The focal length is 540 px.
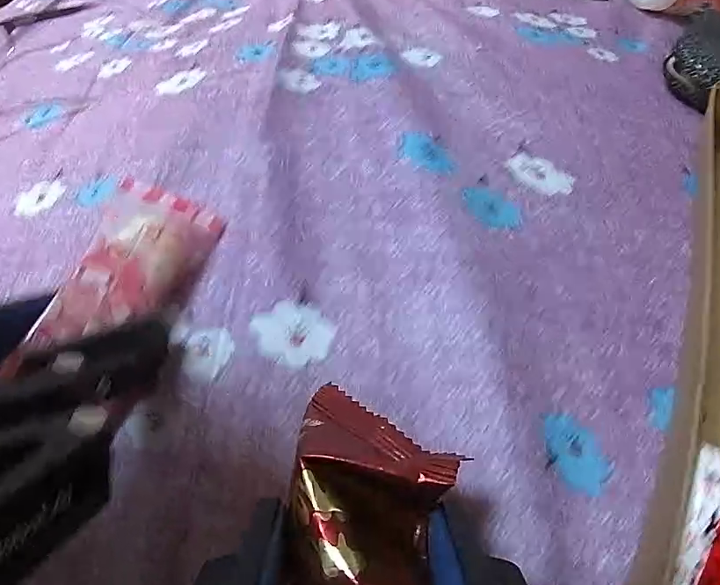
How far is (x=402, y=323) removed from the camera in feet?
0.538

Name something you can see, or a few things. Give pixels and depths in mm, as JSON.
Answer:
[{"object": "dark red foil snack packet", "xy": [362, 547], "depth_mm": 97}]

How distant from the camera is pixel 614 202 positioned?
0.657ft

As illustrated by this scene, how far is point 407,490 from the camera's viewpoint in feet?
0.345

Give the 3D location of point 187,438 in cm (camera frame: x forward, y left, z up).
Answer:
(14.2, 4.9, -4.0)

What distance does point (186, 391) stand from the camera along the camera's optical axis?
15.2cm

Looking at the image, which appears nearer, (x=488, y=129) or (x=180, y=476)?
(x=180, y=476)

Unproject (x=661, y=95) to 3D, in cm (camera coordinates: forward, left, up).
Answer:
(26.2, -17.1, 11.9)

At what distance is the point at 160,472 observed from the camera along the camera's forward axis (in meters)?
0.135

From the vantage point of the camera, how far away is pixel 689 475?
0.314 ft

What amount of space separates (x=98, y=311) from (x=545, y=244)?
149mm

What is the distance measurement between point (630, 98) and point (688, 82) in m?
0.038

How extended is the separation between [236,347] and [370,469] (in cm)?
7.1

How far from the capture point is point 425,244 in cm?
18.2

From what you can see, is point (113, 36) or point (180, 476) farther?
point (113, 36)

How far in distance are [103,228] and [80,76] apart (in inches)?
7.25

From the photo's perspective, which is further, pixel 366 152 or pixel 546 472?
pixel 366 152

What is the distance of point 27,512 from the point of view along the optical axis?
0.223ft
